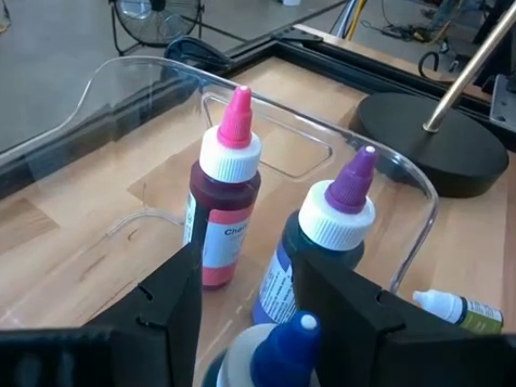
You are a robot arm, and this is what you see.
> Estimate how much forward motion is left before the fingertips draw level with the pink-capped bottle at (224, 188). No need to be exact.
approx. 2 inches
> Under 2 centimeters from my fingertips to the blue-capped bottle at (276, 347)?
no
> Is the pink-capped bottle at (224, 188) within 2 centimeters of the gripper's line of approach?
yes
